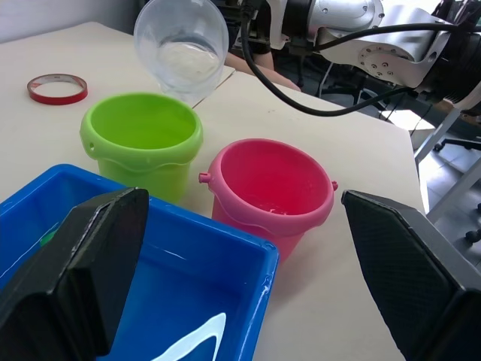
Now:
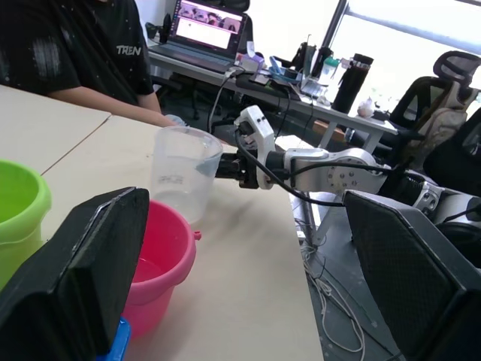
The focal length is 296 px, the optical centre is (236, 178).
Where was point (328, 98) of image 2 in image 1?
hidden
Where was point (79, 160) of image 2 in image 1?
[210, 109]
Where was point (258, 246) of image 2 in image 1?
hidden
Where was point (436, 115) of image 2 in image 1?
out of view
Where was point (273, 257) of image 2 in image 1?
hidden
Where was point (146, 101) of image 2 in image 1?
[262, 60]
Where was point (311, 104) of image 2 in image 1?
hidden
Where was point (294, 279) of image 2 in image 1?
hidden
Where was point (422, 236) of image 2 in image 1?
on the gripper
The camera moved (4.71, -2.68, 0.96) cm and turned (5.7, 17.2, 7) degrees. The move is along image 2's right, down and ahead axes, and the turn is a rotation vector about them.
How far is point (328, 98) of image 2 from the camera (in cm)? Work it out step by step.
In image 1: hidden, so can't triangulate
Estimated depth ≈ 131.9 cm
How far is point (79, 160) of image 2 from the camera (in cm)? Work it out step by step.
In image 1: (210, 109)
Lens distortion: small
With the camera's turn undone = (210, 109) rotated by (-5.7, -17.2, -7) degrees = (109, 145)
Shift in x = 109 - 79 = 30 px
Pixels from centre = 109 - 236 = -127 px
Depth = (focal length · move right - pixels from centre · move ahead) / shift = (296 · 4.71 - (-127) · 0.96) / 30 = (1394.16 - (-121.92)) / 30 = 1516.08 / 30 = 50.5 cm
